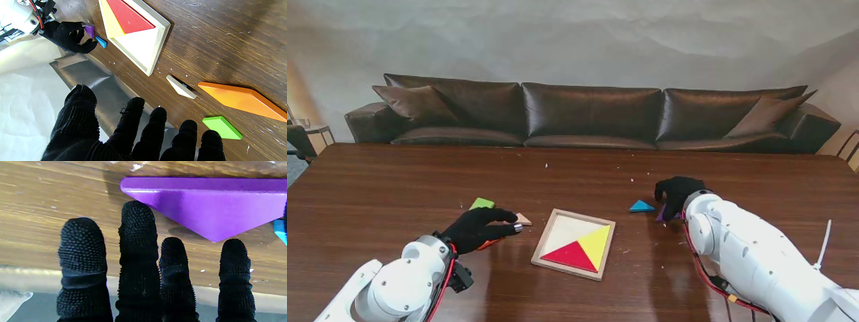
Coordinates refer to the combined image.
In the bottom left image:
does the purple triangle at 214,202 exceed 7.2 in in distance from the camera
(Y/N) N
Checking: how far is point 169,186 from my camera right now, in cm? 9.1 cm
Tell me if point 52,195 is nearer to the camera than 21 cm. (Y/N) Y
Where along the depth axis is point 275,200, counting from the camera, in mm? 87 mm
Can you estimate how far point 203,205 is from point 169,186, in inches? 0.9 in
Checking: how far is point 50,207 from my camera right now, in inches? 5.2 in
